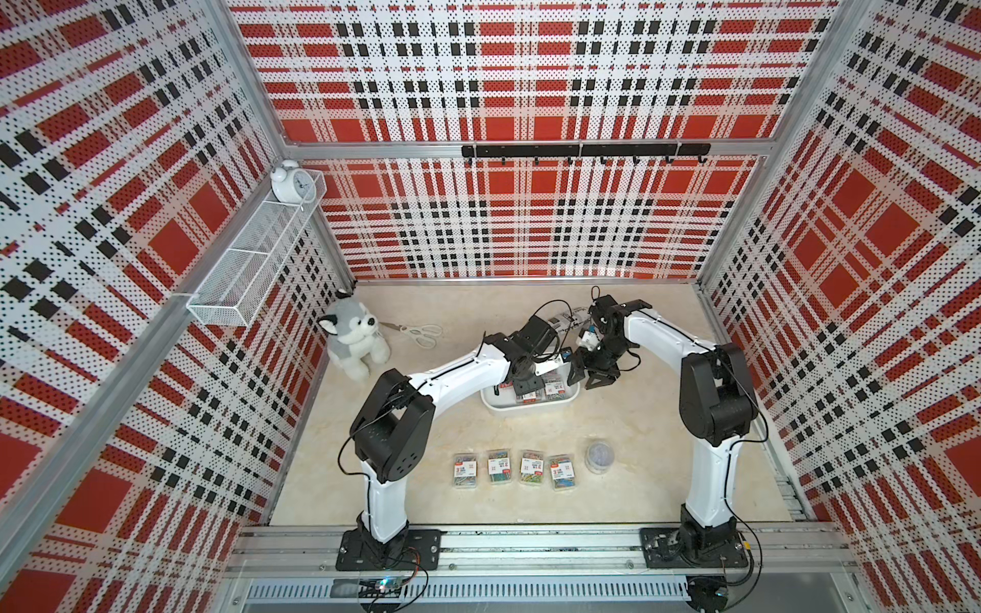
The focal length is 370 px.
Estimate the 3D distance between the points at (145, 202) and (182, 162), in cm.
11.2
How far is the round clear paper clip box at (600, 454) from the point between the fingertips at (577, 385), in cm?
16.9
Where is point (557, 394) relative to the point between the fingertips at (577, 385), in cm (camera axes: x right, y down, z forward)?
-4.7, 2.4, 1.4
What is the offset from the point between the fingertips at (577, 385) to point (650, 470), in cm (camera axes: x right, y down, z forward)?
15.6, 18.2, -7.1
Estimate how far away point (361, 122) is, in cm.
87.8
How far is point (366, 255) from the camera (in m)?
1.201
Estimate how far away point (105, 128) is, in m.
0.529
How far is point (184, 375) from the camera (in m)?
0.650
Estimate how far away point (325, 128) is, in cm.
89.1
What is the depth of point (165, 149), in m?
0.616
